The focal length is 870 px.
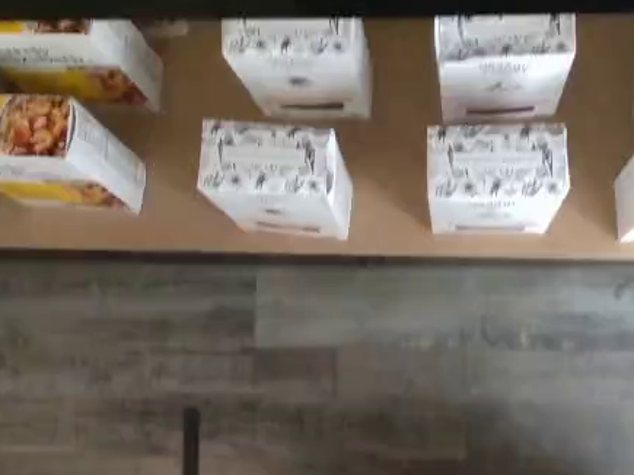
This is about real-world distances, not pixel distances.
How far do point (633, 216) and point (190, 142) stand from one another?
0.495m

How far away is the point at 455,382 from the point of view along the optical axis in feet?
3.258

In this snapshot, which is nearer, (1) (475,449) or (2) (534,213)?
(2) (534,213)

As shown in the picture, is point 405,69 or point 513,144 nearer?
point 513,144

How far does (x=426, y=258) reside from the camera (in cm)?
102.6

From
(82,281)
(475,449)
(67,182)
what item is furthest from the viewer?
(82,281)

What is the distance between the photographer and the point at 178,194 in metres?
1.014

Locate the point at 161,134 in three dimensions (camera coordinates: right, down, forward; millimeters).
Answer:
(-180, -118, 1032)

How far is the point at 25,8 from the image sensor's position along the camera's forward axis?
0.392m

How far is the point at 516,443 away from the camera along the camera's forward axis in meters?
0.969

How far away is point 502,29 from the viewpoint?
794mm

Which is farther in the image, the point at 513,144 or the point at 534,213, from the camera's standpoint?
the point at 534,213

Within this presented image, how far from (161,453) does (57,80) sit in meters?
0.435

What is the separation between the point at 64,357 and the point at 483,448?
20.04 inches

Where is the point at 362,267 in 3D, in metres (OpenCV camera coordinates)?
(0.054, 0.035, 1.037)

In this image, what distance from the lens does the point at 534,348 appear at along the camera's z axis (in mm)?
987

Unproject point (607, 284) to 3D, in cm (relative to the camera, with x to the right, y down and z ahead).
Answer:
(33.1, 5.4, 99.0)

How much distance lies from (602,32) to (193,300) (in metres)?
0.560

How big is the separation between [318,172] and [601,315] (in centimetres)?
40.1

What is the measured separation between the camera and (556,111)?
96.0cm

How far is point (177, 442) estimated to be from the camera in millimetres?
1029

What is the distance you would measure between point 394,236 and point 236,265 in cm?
20.9

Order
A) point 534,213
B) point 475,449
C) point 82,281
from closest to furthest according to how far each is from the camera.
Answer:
point 534,213 < point 475,449 < point 82,281
